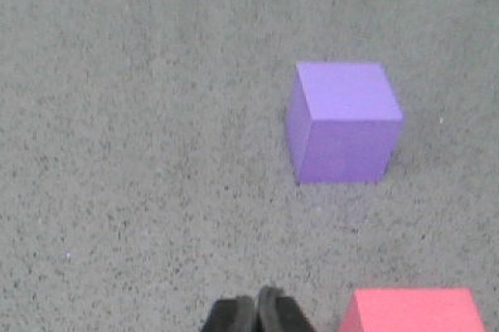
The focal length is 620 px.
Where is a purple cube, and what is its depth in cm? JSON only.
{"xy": [345, 117], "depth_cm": 38.9}
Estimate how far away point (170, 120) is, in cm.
46.1
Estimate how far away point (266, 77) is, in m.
0.51
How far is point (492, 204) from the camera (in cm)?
43.3
